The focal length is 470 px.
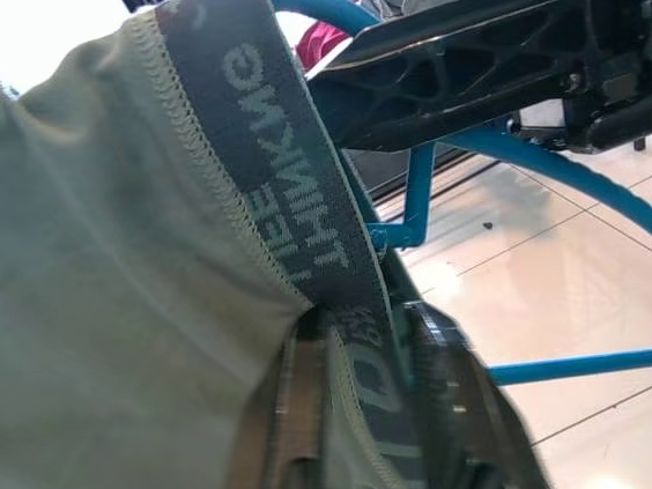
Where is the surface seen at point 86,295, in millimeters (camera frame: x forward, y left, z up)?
(111, 56, -12)

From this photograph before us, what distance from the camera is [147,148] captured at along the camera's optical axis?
0.301 feet

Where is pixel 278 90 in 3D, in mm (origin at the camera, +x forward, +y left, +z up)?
(86, 9, 28)

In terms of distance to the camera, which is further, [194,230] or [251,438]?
[194,230]

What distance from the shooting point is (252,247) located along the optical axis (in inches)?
3.65

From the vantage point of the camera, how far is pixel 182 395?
119 millimetres

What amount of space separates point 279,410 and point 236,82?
5.8cm

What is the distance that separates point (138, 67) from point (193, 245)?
0.114 feet

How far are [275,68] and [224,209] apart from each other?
0.091 ft

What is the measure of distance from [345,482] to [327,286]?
0.061m

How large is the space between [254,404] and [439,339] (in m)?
0.034

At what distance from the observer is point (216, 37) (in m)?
0.086

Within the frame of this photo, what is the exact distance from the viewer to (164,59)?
0.286 ft

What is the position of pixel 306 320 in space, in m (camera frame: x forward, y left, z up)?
(0.090, 0.004, -0.015)

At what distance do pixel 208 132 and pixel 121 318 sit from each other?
2.09 inches

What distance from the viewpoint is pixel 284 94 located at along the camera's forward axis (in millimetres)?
86

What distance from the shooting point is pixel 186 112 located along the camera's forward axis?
0.287 feet

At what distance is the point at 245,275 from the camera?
0.310 ft

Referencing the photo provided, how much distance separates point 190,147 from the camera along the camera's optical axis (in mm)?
90

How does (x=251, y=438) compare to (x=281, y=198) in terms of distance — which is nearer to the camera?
(x=251, y=438)
